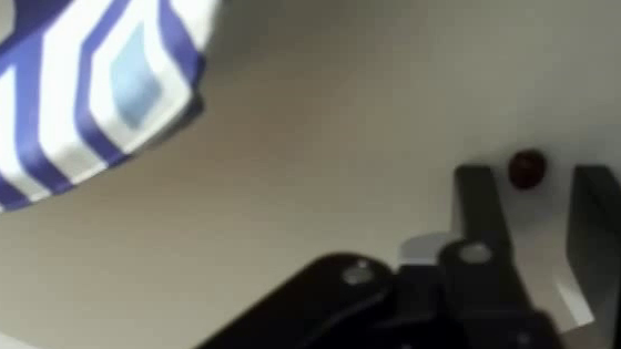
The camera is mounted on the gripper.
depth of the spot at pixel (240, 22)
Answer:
about 0.15 m
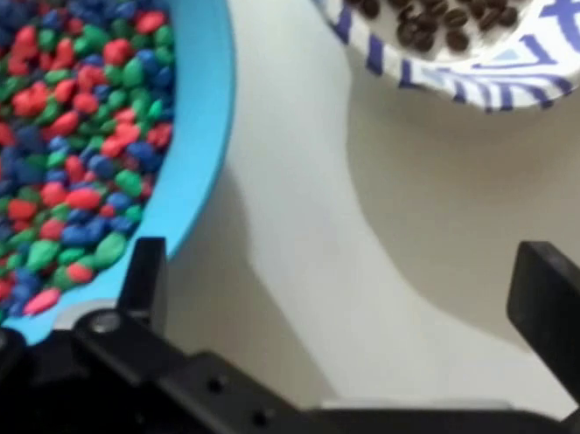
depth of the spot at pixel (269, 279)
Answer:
about 0.25 m
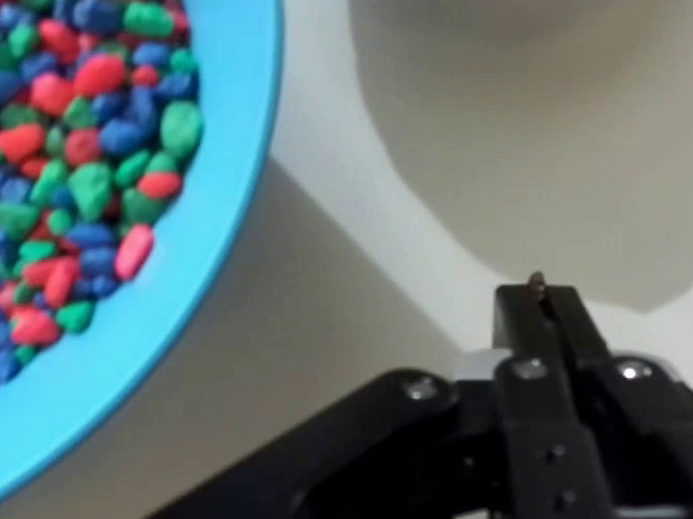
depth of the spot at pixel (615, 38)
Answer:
about 0.23 m
